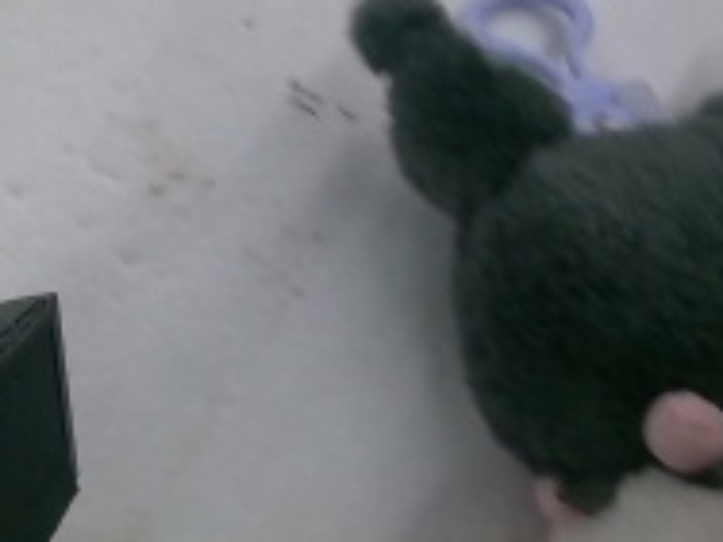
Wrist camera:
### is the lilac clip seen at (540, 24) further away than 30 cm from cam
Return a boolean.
false

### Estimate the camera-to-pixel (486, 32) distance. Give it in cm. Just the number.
18.2

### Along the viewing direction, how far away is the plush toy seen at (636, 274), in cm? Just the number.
12.3

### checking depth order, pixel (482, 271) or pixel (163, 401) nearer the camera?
pixel (482, 271)

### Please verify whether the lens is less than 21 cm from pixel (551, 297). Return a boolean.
true

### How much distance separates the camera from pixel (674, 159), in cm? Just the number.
13.0

